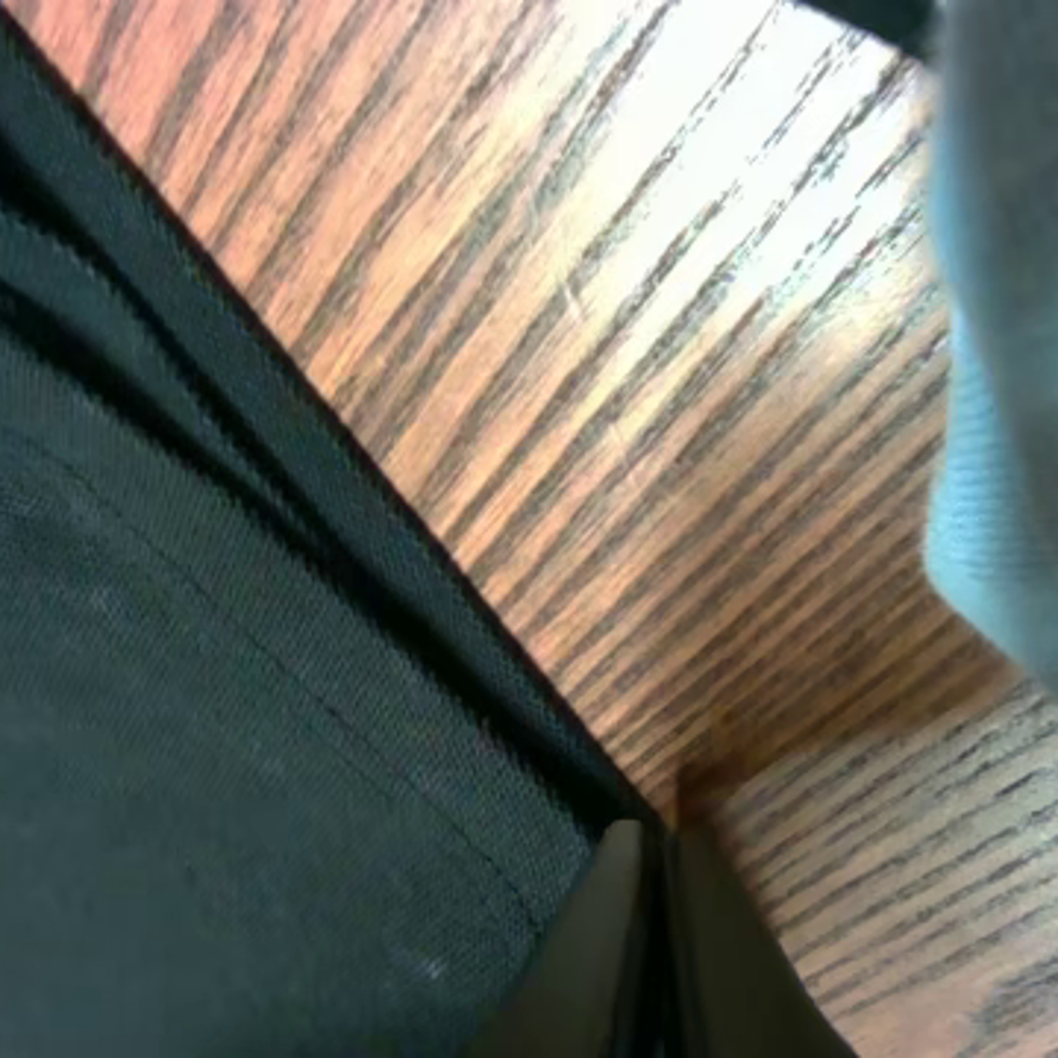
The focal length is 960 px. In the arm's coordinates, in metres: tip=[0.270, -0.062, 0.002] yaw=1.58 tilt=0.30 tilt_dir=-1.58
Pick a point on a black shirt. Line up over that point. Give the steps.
Black shirt: at (74, 648)
Where the gripper would land: (688, 795)
Offset right in the image ≈ -0.083 m
Offset up in the image ≈ 0.005 m
Image right, in the arm's axes = (cos(yaw), sin(yaw)) = (cos(1.58), sin(1.58)) = (-0.009, 1.000)
Image up, in the arm's axes = (-sin(yaw), cos(yaw)) = (-1.000, -0.009)
Move = offset right × image right + offset up × image up = -0.083 × (-0.009, 1.000) + 0.005 × (-1.000, -0.009) = (-0.004, -0.083) m
New position = tip + move = (0.270, -0.062) + (-0.004, -0.083) = (0.266, -0.145) m
Length of the move = √((-0.004)² + (-0.083)²) = 0.083 m
Lined up already (within 0.02 m)? 0.083 ≥ 0.02, so no
